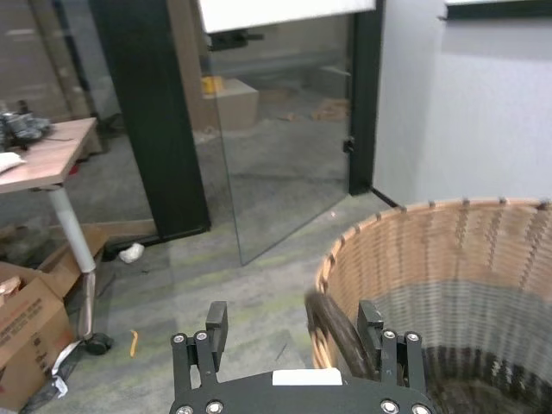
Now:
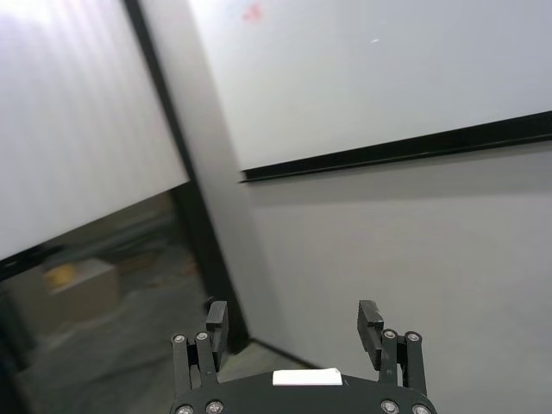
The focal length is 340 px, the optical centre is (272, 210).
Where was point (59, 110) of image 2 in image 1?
out of view
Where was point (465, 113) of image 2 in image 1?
out of view
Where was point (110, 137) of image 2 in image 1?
out of view
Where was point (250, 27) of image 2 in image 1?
out of view
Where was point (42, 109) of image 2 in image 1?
out of view
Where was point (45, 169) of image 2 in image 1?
out of view
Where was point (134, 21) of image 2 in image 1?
out of view
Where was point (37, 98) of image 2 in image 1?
out of view
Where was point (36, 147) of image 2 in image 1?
out of view
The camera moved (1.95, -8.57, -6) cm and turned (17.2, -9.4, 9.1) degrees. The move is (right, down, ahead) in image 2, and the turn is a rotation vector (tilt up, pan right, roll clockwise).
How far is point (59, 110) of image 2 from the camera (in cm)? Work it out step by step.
In image 1: out of view, so can't triangulate
Depth: about 122.7 cm
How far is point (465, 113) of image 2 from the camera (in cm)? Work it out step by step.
In image 1: out of view, so can't triangulate
Depth: about 74.2 cm
